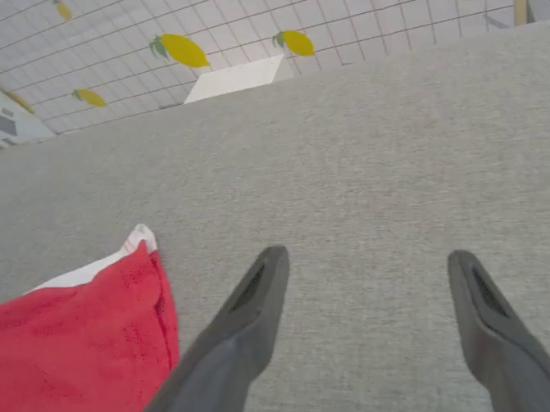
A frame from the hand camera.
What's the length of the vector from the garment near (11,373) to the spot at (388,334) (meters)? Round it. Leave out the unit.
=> 0.18
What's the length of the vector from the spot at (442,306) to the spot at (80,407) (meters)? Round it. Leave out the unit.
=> 0.16
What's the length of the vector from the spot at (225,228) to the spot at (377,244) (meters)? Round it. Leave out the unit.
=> 0.09
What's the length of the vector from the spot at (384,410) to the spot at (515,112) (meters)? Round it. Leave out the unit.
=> 0.17
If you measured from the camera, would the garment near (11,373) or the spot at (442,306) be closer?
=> spot at (442,306)
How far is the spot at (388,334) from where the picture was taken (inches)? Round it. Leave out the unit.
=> 6
